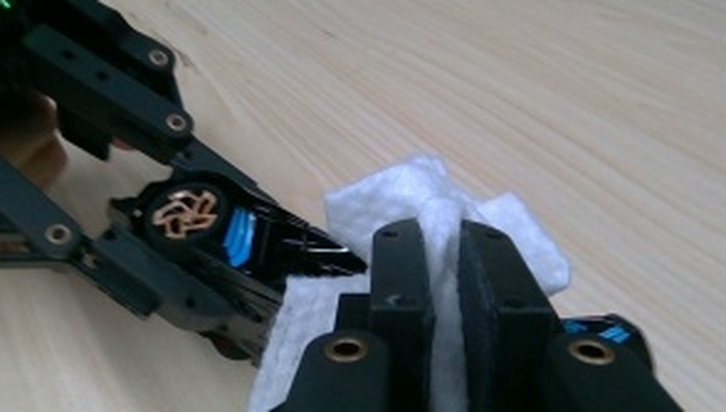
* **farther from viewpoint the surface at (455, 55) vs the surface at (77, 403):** surface at (455, 55)
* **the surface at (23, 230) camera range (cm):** 13.1
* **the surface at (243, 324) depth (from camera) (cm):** 15.1
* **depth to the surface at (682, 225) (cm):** 21.4
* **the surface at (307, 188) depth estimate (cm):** 23.7
